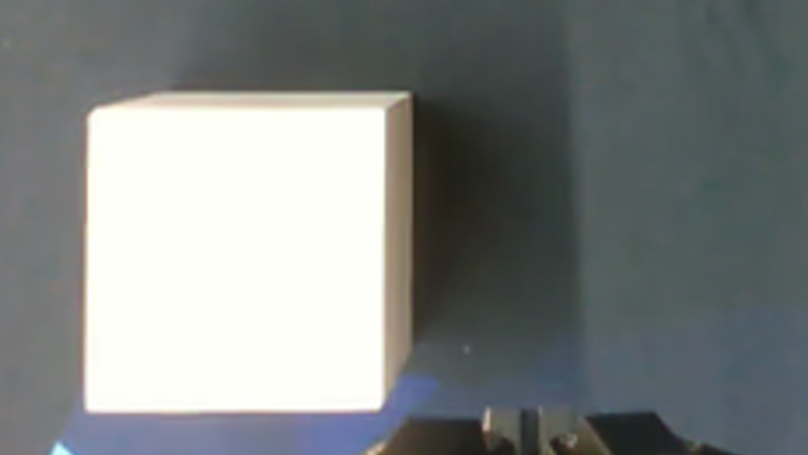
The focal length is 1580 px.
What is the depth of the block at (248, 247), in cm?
31.1
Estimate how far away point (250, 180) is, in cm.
31.1
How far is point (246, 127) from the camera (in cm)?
31.2
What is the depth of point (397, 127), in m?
0.335
